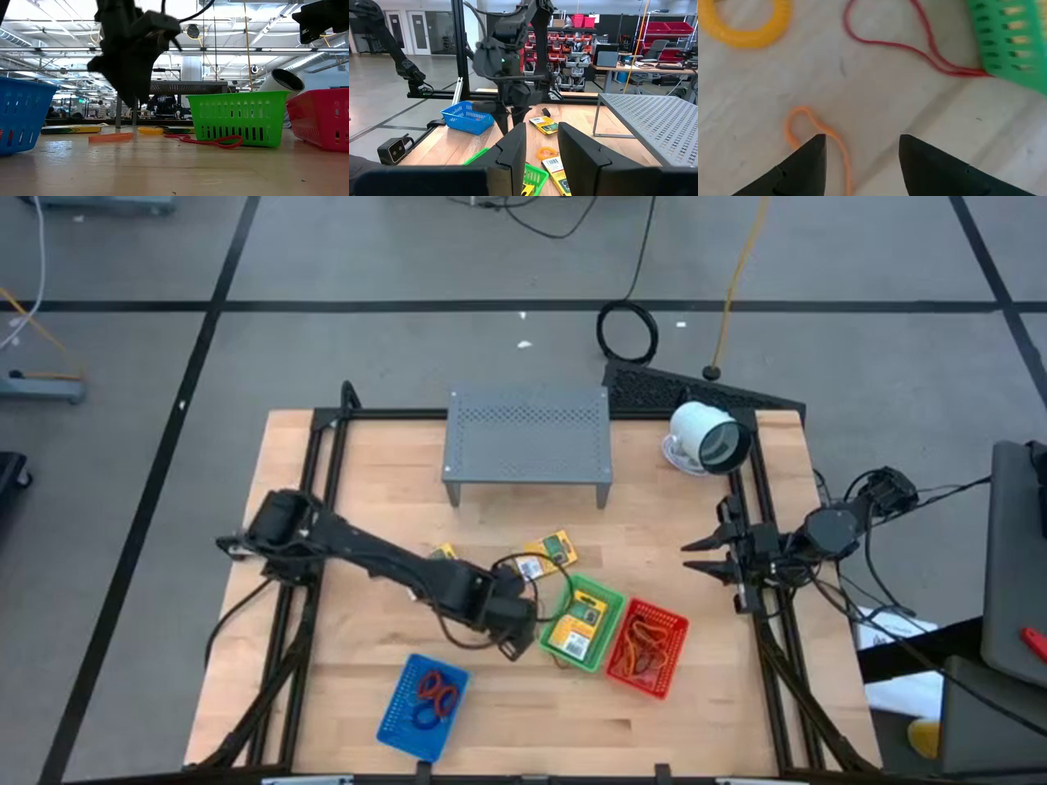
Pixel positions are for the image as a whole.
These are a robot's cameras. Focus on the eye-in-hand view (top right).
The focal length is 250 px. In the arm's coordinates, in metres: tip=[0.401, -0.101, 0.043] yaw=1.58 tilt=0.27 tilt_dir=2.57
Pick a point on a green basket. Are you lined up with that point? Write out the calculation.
Green basket: pixel (1026, 26)
Going straight down, the gripper lands at: (846, 121)
Error right in the image ≈ 0.070 m
Error up in the image ≈ 0.050 m
Image right, in the arm's axes = (cos(yaw), sin(yaw)) = (cos(1.58), sin(1.58)) = (-0.009, 1.000)
Image up, in the arm's axes = (-sin(yaw), cos(yaw)) = (-1.000, -0.009)
Move = error right · image right + error up · image up = 0.070 · (-0.009, 1.000) + 0.050 · (-1.000, -0.009) = (-0.051, 0.070) m
New position = tip + move = (0.401, -0.101) + (-0.051, 0.070) = (0.350, -0.031) m
Length of the move = √((-0.051)² + 0.070²) = 0.087 m
Lined up (within 0.02 m)? 0.087 ≥ 0.02, so no
